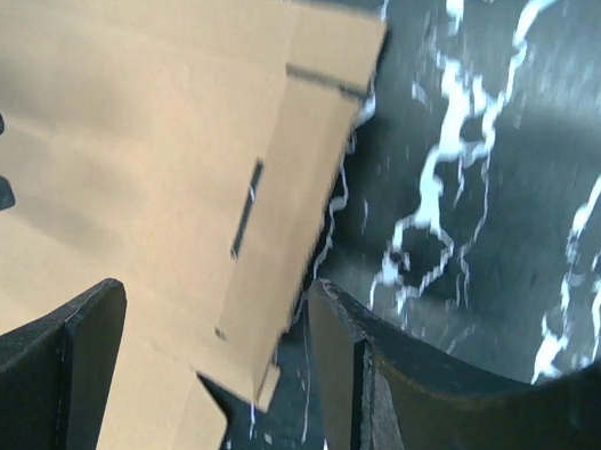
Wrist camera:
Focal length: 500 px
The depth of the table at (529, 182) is 8 inches.
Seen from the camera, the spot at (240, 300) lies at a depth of 10 inches.
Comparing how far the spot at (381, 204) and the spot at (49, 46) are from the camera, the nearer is the spot at (381, 204).
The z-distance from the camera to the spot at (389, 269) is 8 inches.
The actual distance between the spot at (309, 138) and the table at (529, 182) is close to 3 inches.
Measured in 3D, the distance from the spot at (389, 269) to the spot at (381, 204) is 1 inch.
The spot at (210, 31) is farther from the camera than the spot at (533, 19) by 2 inches.
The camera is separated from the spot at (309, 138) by 9 inches.
